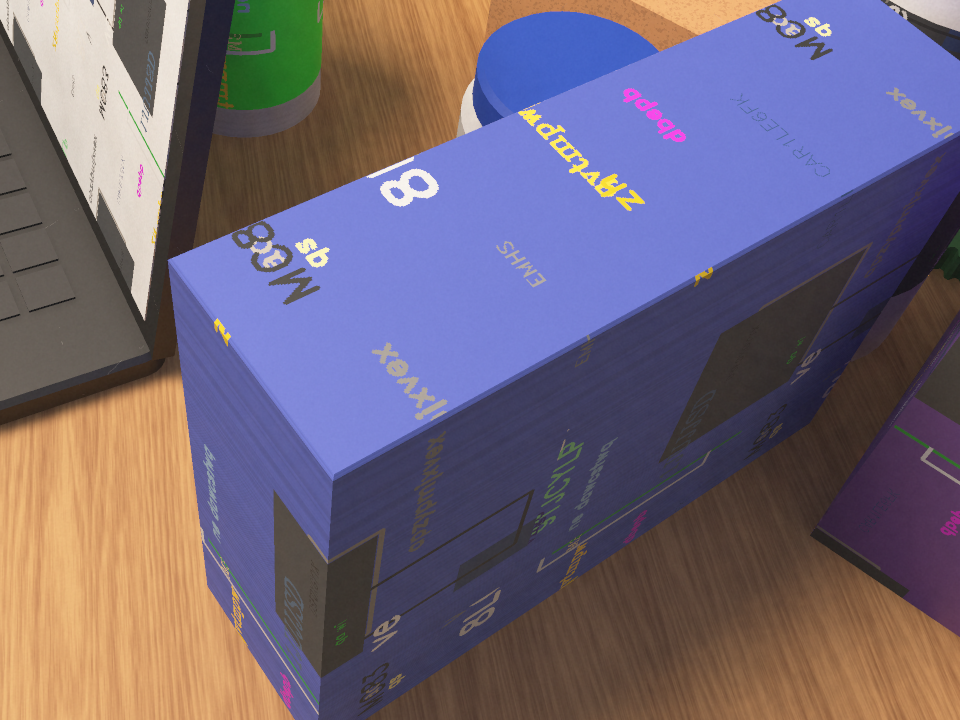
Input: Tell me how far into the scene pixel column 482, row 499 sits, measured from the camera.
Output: 10.9 inches from the camera.
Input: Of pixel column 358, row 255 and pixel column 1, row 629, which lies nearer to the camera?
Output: It looks like pixel column 358, row 255 is nearer.
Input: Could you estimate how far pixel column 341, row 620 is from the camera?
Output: Close to 10.8 inches.
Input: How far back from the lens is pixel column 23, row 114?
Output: Approximately 18.1 inches.
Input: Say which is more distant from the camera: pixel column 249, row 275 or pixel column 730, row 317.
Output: Pixel column 730, row 317 is deeper.
